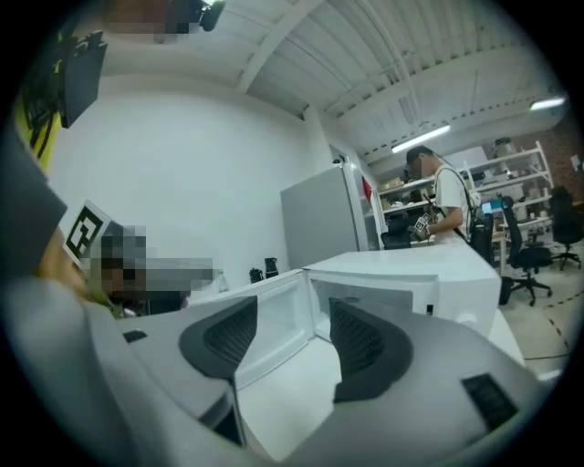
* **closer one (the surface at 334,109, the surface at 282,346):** surface at 282,346
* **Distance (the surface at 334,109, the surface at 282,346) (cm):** 264.8
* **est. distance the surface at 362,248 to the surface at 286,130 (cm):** 149.5
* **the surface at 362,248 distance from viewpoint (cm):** 64.5
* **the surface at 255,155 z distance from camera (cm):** 105.6
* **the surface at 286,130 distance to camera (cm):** 135.7
